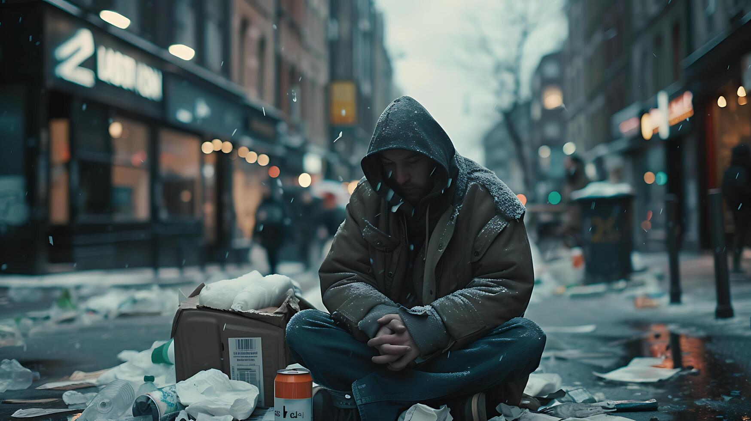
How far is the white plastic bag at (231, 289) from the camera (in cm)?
384.8
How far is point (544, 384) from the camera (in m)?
3.973
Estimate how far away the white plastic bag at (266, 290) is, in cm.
395.7
